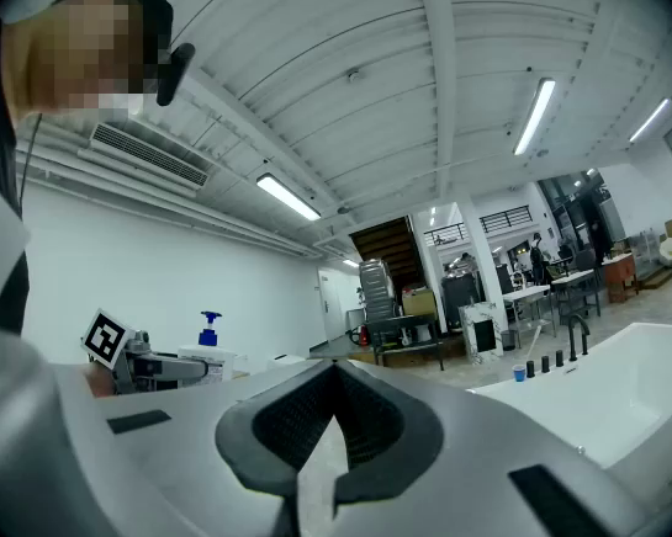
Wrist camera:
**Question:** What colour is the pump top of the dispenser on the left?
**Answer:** Blue

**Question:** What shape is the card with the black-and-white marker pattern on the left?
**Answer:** The marker card is square.

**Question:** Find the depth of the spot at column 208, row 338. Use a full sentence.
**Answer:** The range from the camera to the spot at column 208, row 338 is 0.26m.

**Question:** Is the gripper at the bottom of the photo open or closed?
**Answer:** The gripper looks closed or nearly so, with its jaws meeting at the tip.

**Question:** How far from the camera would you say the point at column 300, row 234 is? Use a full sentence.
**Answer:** The point at column 300, row 234 sits 4.16m from the camera.

